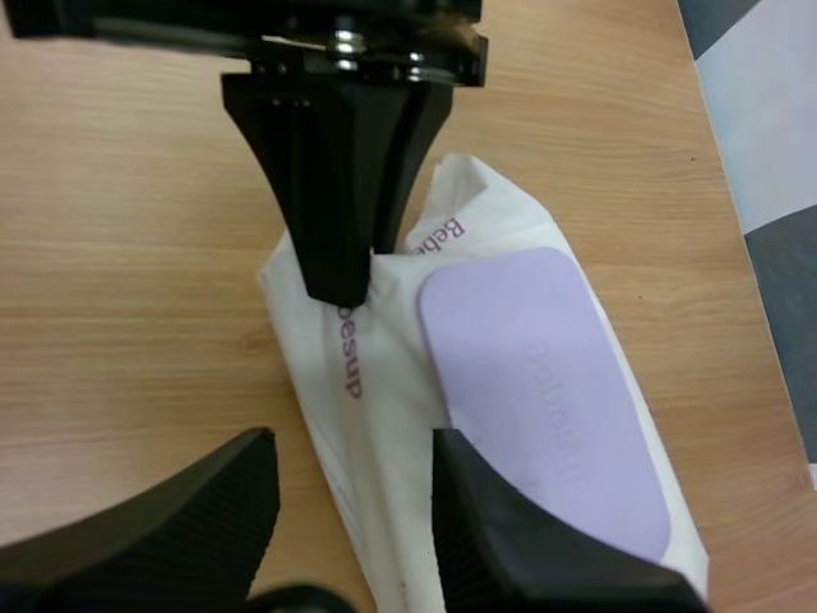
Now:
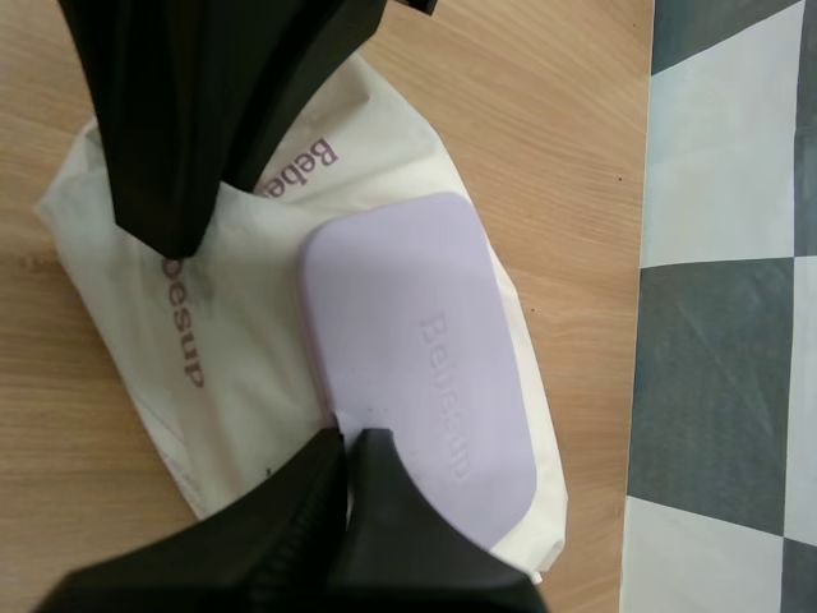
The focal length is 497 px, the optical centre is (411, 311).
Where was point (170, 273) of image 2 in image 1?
[343, 316]
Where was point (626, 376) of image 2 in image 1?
[763, 340]
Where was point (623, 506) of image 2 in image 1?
[809, 475]
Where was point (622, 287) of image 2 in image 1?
[729, 257]
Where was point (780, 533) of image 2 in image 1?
out of view
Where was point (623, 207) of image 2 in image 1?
[704, 183]
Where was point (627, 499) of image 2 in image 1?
[811, 468]
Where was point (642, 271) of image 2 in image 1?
[746, 237]
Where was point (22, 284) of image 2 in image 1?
[242, 358]
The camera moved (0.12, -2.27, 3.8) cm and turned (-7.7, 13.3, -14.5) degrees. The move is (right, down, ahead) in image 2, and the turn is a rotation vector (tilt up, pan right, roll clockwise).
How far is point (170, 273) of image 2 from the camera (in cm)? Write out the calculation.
Match in image 1: (343, 316)
Lens distortion: small
With the camera's turn undone = (343, 316) rotated by (7.7, -13.3, 14.5) degrees = (229, 214)
Disparity in x = 229 − 170 = 59 px
Pixels from centre = 229 − 411 = -182 px
Depth = (focal length × move right − pixels from centre × move ahead) ÷ disparity = (497 × 0.12 − (-182) × 3.8) ÷ 59 = (59.64 − (-691.6)) ÷ 59 = 751.24 ÷ 59 = 12.7 cm
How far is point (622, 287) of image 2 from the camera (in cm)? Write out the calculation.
Match in image 1: (729, 257)
Lens distortion: small
With the camera's turn undone = (729, 257) rotated by (7.7, -13.3, 14.5) degrees = (600, 259)
Disparity in y = 259 − 287 = -28 px
Pixels from centre = 259 − 311 = -52 px
Depth = (focal length × move down − pixels from centre × move ahead) ÷ disparity = (497 × (-2.27) − (-52) × 3.8) ÷ (-28) = (-1128.19 − (-197.6)) ÷ (-28) = -930.59 ÷ (-28) = 33.2 cm
